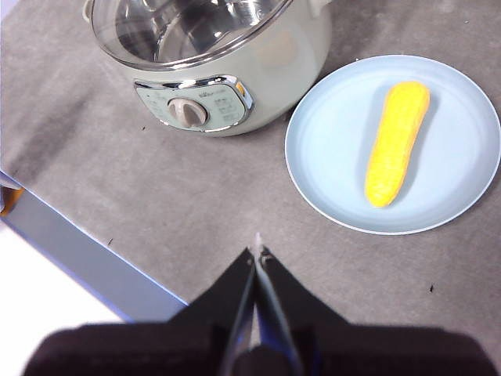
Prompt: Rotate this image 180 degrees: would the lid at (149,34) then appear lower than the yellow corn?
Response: yes

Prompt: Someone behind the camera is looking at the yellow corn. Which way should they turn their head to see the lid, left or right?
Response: left

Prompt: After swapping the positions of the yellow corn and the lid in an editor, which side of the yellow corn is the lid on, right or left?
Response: right

